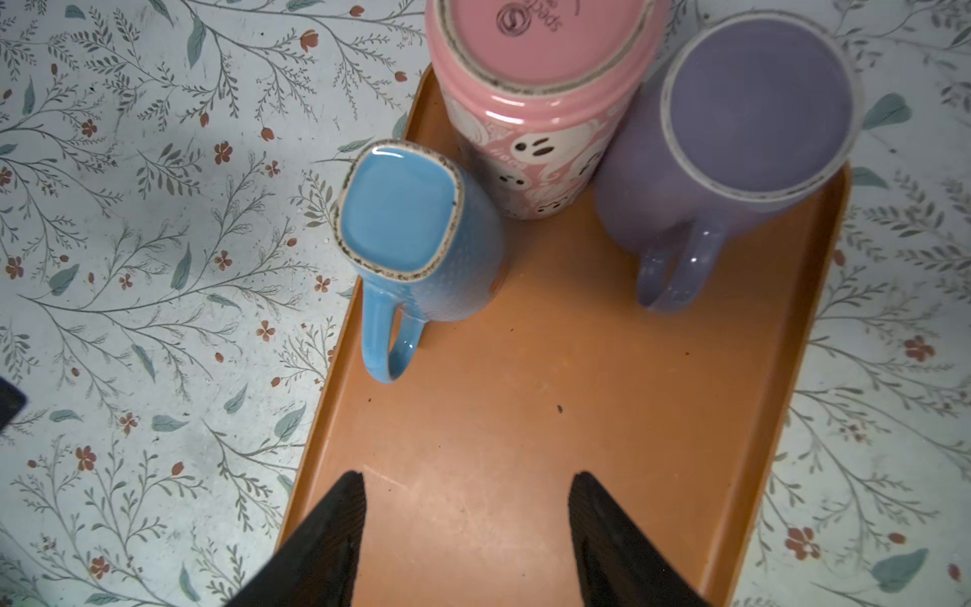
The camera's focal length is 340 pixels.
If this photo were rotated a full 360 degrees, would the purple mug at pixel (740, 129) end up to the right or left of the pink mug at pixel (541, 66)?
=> right
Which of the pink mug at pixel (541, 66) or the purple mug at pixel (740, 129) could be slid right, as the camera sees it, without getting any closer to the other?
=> the purple mug
